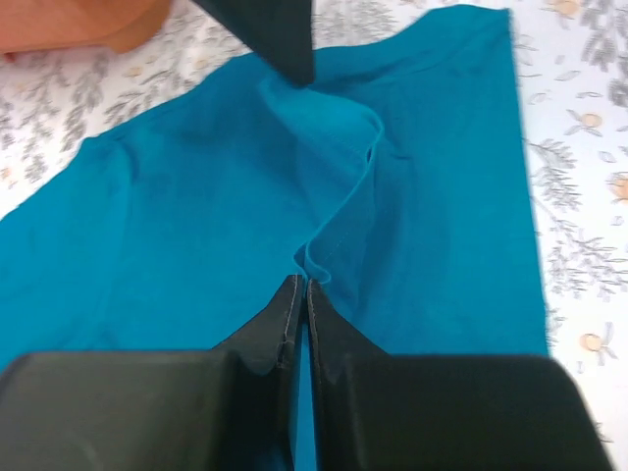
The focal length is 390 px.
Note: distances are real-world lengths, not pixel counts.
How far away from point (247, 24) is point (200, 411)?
186mm

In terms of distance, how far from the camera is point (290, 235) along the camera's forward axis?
0.826 ft

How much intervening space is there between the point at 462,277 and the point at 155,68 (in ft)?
1.008

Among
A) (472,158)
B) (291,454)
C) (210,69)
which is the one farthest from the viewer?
(210,69)

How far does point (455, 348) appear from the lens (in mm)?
206

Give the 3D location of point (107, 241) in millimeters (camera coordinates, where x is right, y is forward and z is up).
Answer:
(-151, 290, -2)

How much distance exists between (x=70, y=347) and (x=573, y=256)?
327 mm

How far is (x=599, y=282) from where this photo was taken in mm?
203

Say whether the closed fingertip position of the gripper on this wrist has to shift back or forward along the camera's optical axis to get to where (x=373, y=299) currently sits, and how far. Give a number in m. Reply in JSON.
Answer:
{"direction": "forward", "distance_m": 0.073}

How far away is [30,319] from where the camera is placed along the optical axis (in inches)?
11.23

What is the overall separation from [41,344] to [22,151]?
187 mm

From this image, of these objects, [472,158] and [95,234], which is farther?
[95,234]

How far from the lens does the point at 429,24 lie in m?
0.276

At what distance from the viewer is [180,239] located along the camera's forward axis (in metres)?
0.276

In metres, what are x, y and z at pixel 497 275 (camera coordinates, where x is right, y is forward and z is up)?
(0.106, 0.211, -0.020)

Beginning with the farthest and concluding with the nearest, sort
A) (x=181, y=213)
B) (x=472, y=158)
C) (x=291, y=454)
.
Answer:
(x=181, y=213) > (x=472, y=158) > (x=291, y=454)

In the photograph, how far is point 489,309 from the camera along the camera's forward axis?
0.207 metres

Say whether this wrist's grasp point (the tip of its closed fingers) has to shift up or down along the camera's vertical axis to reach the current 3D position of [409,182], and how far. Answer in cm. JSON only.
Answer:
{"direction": "up", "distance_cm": 5.3}

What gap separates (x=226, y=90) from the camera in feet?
1.001

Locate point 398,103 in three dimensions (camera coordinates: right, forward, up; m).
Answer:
(0.063, 0.261, 0.092)

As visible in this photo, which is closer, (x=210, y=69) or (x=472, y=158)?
(x=472, y=158)

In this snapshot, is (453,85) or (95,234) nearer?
(453,85)

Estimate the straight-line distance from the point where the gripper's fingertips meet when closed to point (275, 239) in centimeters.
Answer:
10.8

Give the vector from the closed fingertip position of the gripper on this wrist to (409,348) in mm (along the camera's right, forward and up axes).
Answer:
(58, 61, -42)

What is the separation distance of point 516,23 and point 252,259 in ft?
0.802

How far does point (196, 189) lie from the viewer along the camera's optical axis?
284 mm

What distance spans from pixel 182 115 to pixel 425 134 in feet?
0.629
